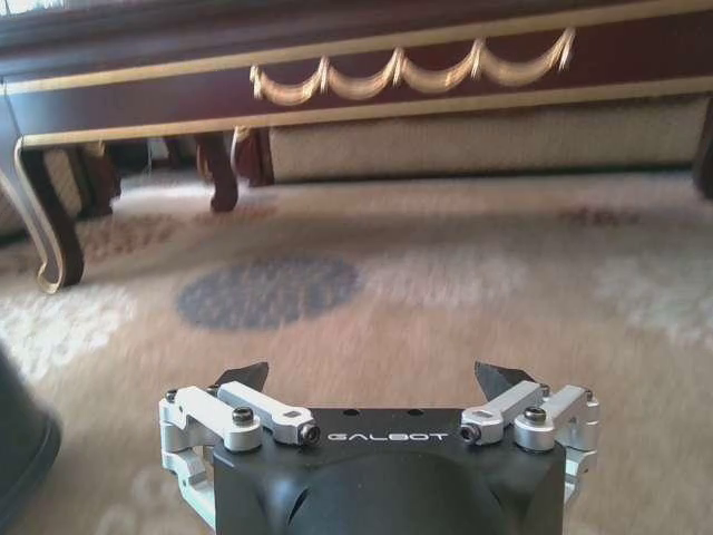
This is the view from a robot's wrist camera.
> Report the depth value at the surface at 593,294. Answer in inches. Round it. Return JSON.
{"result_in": 28}
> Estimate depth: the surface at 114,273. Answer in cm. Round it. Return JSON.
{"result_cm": 103}
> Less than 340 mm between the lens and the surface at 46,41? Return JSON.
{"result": false}
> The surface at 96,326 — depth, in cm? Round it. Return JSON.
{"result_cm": 77}
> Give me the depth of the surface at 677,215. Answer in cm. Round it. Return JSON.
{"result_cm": 109}
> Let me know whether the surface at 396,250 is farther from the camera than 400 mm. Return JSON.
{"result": true}
